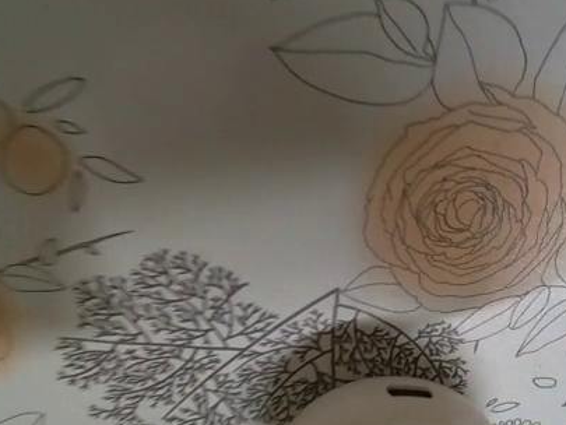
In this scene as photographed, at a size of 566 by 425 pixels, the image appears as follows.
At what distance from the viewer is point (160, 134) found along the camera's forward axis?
9.4 centimetres

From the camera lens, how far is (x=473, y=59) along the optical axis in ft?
0.29

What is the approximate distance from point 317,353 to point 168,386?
0.03 metres

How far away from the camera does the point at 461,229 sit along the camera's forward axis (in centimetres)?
10.1

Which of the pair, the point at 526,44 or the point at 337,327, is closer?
the point at 526,44

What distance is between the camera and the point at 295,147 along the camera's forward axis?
0.312 feet

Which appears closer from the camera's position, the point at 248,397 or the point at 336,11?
the point at 336,11

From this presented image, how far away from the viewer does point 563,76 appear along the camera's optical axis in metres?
0.09

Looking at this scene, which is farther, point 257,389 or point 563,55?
point 257,389

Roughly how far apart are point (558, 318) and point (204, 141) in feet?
0.26

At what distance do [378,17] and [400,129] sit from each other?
1.8 centimetres

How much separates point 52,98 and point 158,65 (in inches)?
0.74

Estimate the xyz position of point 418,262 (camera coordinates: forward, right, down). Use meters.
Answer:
(0.103, 0.026, 0.010)

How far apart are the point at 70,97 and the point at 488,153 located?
7.1 centimetres

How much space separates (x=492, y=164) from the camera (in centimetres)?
9.6

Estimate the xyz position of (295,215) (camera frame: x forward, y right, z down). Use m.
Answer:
(0.100, 0.002, 0.001)

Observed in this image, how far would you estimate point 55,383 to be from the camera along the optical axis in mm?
115

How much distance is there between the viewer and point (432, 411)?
99mm

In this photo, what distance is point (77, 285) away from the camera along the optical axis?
0.347 ft

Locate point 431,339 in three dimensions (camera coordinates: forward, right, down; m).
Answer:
(0.110, 0.031, 0.026)
